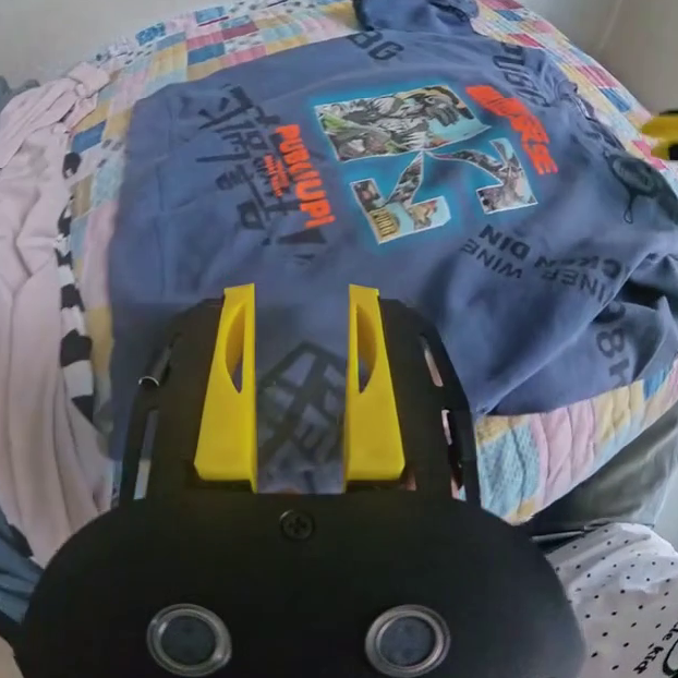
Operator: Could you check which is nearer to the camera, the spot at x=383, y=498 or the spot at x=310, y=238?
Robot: The spot at x=383, y=498.
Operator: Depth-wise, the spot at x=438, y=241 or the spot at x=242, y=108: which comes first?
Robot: The spot at x=438, y=241.
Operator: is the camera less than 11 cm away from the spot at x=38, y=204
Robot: No.
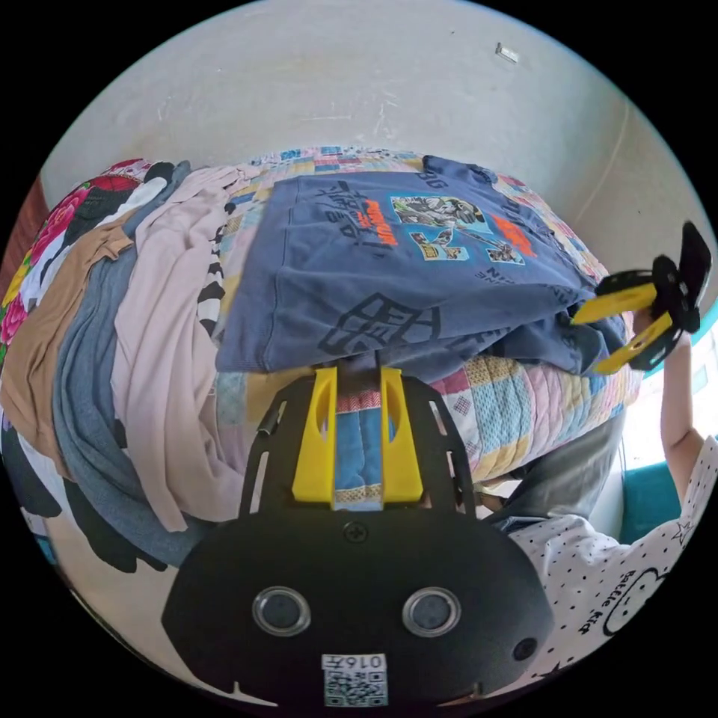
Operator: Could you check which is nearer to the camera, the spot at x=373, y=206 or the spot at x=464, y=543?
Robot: The spot at x=464, y=543.
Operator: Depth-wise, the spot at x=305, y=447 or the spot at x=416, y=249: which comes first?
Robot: The spot at x=305, y=447.
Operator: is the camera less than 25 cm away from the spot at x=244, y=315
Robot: Yes.
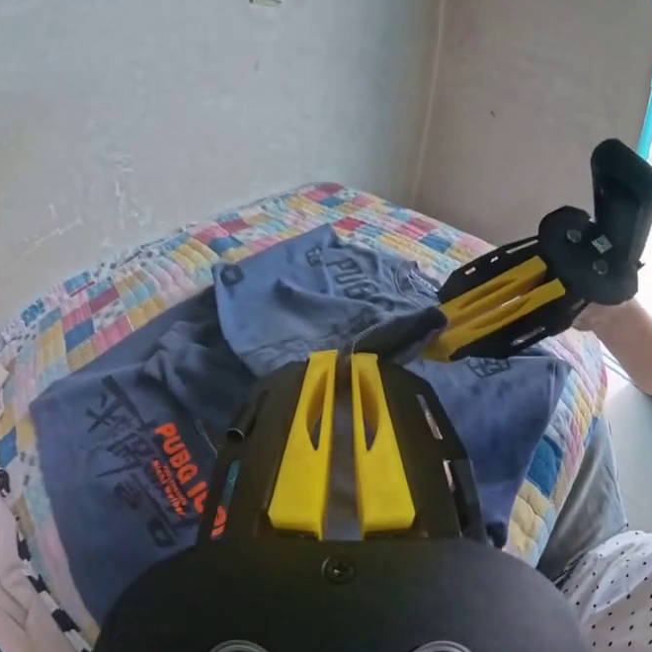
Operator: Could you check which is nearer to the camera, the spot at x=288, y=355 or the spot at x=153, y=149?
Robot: The spot at x=288, y=355.
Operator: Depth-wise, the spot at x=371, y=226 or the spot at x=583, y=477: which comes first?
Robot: The spot at x=583, y=477.
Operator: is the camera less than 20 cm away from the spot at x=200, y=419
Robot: No.
